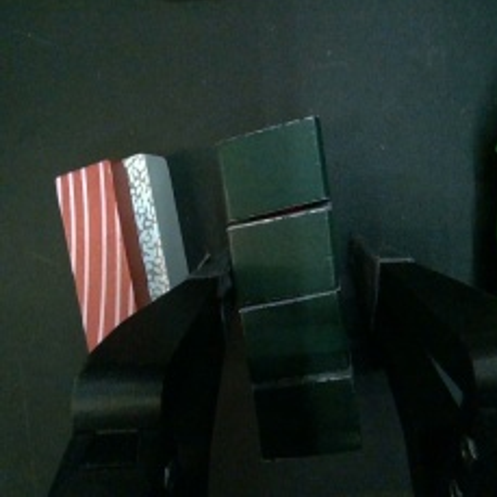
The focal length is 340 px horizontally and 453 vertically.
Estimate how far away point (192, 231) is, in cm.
16.7
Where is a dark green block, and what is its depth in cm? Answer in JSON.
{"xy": [283, 248], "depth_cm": 12.5}
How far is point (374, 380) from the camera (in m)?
0.158
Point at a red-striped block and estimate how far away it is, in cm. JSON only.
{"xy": [109, 248], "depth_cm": 13.8}
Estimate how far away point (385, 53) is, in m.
0.154
